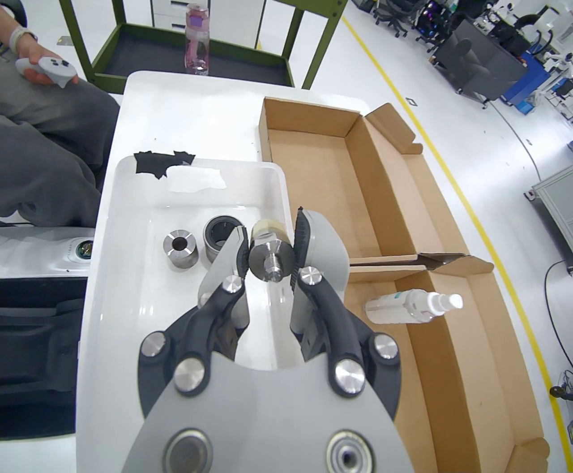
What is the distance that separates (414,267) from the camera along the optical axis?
1.010ft

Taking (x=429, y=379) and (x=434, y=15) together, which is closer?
(x=429, y=379)

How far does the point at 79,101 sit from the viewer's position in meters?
0.471

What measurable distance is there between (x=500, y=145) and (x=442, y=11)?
245.4 cm

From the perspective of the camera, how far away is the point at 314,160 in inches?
17.49

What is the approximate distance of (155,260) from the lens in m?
0.295

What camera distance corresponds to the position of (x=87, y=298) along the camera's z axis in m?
0.192

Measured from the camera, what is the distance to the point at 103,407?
206mm

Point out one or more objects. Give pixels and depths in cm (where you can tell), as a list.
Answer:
- steel cylinder (179, 250): 27.6 cm
- dark ring (219, 233)
- spray bottle (410, 306): 25.1 cm
- steel fitting (268, 262)
- white tray (108, 277): 22.9 cm

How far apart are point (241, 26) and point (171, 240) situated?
6.371 ft

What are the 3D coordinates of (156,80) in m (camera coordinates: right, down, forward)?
(-0.262, -0.314, 0.441)

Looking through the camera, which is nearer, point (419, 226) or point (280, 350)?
point (280, 350)

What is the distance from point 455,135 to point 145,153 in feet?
9.191

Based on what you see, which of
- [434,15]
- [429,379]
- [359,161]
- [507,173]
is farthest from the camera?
[434,15]

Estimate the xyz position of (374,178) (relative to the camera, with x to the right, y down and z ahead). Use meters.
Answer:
(0.183, -0.094, 0.409)

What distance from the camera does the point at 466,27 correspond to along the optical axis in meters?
2.341

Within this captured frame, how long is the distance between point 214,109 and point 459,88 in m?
3.732

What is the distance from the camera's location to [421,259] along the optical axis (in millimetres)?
323
